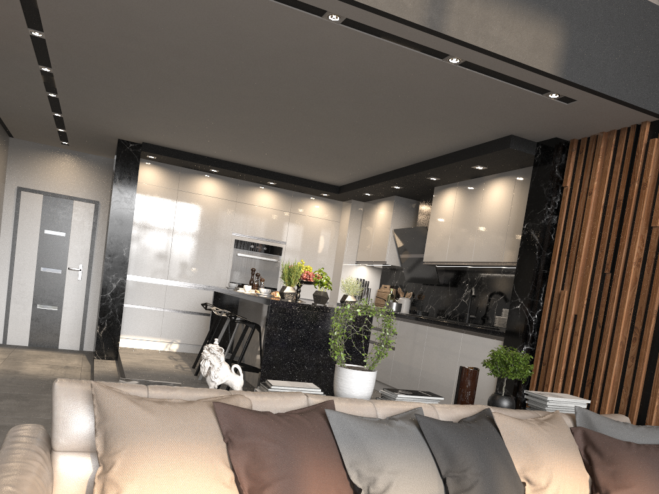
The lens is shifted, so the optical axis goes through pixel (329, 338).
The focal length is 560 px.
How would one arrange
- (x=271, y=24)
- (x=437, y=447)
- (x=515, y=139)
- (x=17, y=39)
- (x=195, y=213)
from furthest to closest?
1. (x=195, y=213)
2. (x=515, y=139)
3. (x=17, y=39)
4. (x=271, y=24)
5. (x=437, y=447)

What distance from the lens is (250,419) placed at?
6.60 feet

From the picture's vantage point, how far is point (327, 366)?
181 inches

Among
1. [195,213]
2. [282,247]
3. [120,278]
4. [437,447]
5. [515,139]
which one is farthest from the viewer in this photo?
[282,247]

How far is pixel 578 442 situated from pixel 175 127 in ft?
15.2

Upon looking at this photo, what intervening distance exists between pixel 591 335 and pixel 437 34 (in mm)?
2230

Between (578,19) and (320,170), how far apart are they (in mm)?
3636

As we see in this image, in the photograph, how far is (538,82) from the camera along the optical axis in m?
3.29

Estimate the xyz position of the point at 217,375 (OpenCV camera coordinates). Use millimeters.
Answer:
(-507, 165, 2541)

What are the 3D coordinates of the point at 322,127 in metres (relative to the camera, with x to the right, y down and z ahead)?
(-0.06, -1.80, 4.80)

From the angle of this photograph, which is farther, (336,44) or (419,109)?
(419,109)

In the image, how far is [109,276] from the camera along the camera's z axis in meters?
6.49

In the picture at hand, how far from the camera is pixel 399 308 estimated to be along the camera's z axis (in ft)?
21.8

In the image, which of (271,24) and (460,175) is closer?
(271,24)

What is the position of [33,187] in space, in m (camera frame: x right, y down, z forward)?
(-3.85, -1.96, 7.31)

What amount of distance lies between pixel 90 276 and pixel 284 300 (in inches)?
171

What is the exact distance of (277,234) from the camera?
7.53 metres

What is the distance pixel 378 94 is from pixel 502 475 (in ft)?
8.92

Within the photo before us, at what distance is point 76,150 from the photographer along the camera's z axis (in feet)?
24.2

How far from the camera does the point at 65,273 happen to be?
757 centimetres

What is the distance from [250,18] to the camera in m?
3.00

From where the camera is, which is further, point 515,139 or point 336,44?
point 515,139

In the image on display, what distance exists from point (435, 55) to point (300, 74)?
955 mm
